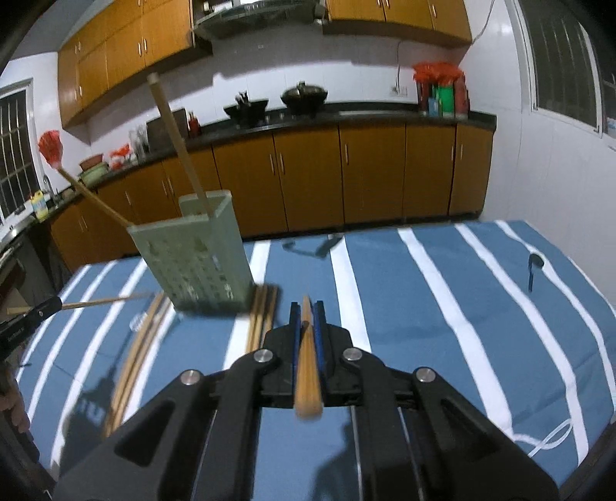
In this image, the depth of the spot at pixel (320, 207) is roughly 1514 mm.
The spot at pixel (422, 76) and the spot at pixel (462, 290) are 1883 mm apart.
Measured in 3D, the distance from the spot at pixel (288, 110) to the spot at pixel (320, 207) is 850 mm.
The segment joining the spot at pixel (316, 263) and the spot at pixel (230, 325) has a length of 162 mm.
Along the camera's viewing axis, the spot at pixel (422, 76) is 1306 mm out.
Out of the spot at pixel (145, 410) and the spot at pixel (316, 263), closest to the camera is the spot at pixel (145, 410).
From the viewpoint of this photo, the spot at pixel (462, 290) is 281 mm away.
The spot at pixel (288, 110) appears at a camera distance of 1606 mm.
